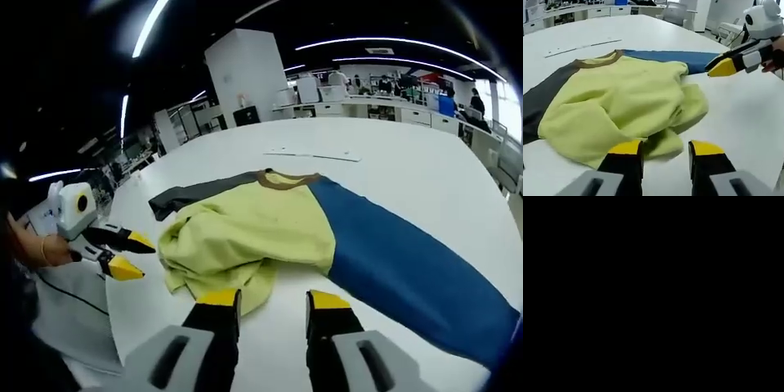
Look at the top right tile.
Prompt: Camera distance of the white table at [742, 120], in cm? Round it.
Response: approximately 21 cm

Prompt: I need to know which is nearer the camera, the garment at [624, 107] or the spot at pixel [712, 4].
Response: the garment at [624, 107]

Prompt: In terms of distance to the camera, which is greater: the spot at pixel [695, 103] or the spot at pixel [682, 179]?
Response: the spot at pixel [695, 103]

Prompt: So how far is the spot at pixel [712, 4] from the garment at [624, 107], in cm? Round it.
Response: approximately 555 cm

